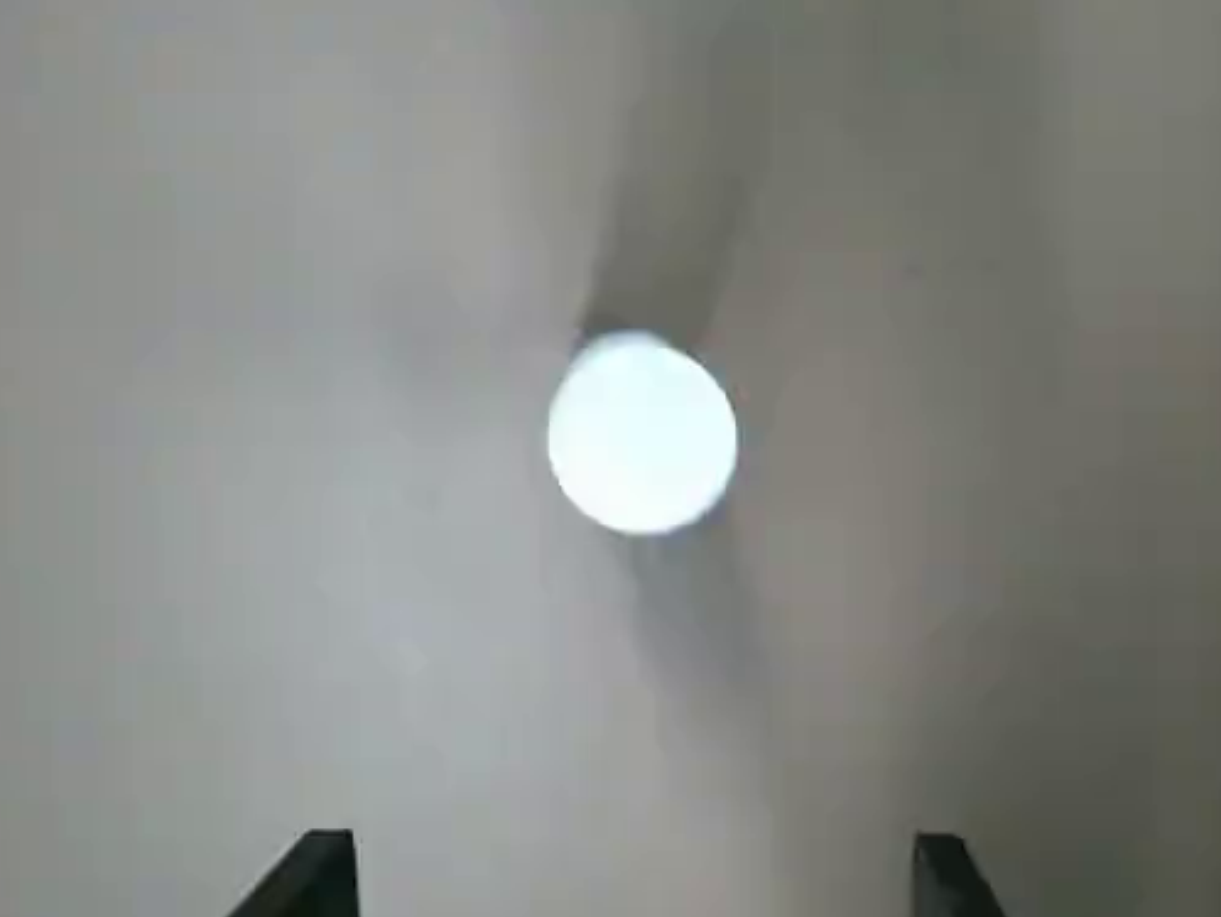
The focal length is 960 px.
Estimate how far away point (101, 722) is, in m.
0.485
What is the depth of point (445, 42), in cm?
42.7
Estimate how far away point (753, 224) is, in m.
0.459
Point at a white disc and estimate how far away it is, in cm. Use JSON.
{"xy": [641, 435], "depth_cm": 30.2}
